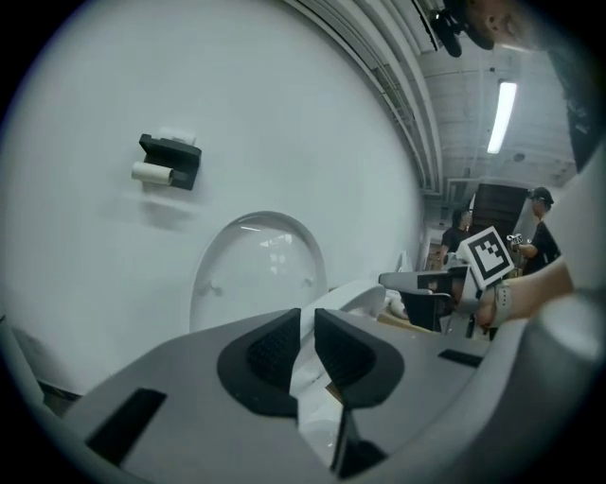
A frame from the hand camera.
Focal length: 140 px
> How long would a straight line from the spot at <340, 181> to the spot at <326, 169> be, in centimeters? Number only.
12.7
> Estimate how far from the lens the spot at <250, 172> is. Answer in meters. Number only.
0.454
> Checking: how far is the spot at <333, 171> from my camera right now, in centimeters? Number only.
71.9
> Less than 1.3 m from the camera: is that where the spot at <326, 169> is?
yes
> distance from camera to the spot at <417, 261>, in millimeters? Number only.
3240
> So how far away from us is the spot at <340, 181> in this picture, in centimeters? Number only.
76.5
